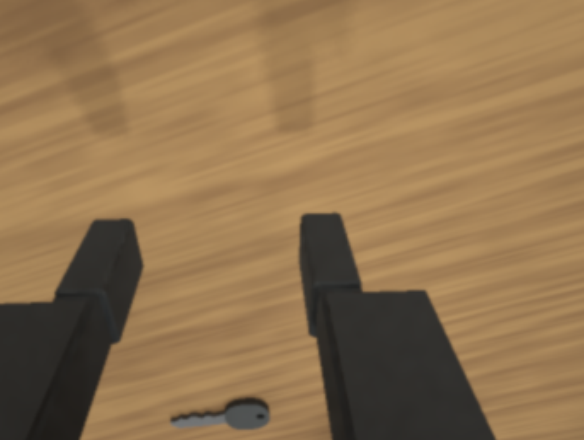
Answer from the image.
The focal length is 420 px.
The scene depth at pixel (351,84) is 109 mm.
The vector from the key @ (232,415) to pixel (273,135) has a length of 134 mm.
Between the key @ (232,415) and pixel (273,135), the one lying at greater depth is the key @ (232,415).
From the lens, pixel (55,217) is about 126 mm away.
From the camera, pixel (441,254) is more distant than pixel (569,149) by 21 mm.
Pixel (518,219) is at a depth of 140 mm.
Pixel (382,33) lies at roughly 101 mm from the camera.
